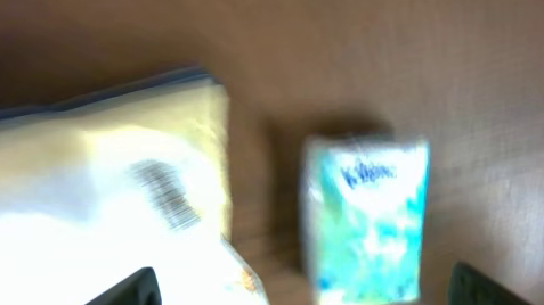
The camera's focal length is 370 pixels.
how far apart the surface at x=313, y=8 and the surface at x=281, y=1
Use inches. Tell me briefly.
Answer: Best guess: 0.5 in.
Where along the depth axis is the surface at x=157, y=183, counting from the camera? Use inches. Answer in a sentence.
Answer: I'd say 5.0 in.
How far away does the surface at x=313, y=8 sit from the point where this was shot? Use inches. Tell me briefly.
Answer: 6.2 in or so.
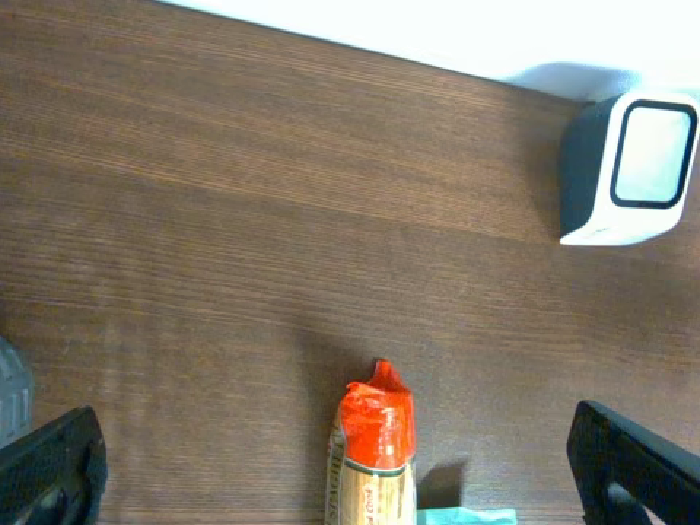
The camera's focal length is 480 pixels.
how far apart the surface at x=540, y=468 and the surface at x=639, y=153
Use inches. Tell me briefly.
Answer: Best guess: 11.2 in.
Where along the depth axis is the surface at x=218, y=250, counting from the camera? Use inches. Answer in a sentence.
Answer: I'd say 14.9 in.
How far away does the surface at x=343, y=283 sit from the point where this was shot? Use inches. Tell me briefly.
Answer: 15.8 in or so.
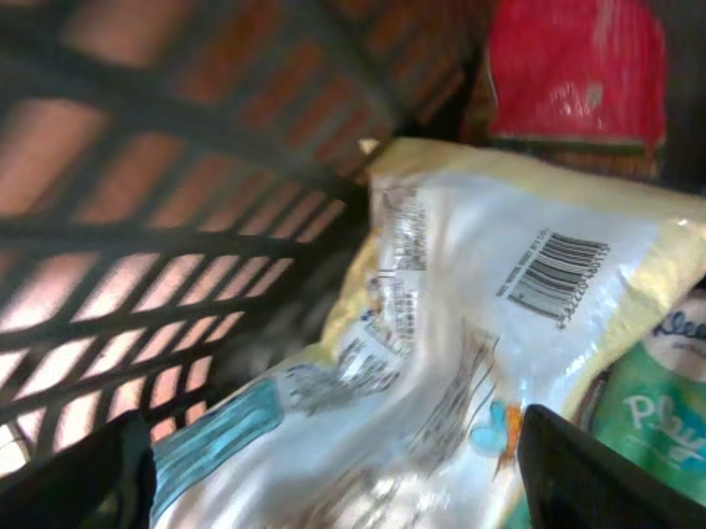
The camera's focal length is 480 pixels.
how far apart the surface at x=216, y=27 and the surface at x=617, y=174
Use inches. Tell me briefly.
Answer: Best guess: 5.0 in.
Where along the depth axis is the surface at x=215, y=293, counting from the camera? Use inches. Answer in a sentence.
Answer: I'd say 7.4 in.
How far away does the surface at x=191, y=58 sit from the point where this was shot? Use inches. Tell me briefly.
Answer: 3.6 in or so.
